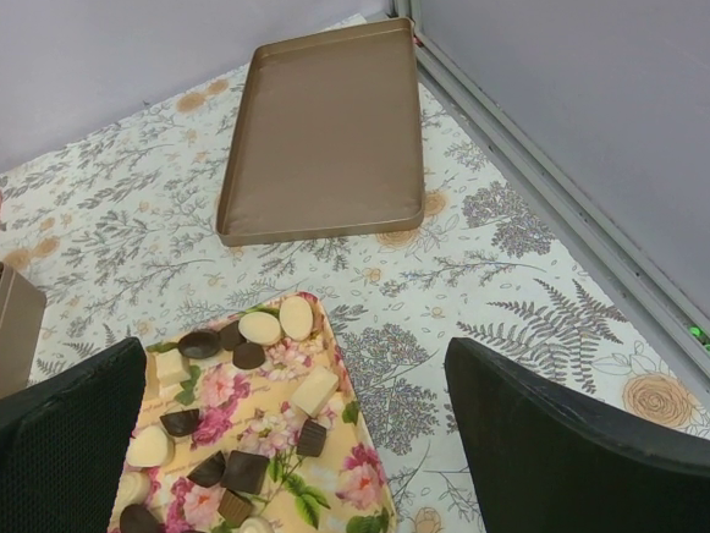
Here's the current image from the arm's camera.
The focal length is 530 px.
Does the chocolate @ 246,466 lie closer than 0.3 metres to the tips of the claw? Yes.
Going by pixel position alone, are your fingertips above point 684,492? Yes.
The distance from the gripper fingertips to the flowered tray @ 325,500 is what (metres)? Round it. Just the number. 0.25
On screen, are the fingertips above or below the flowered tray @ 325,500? Above.
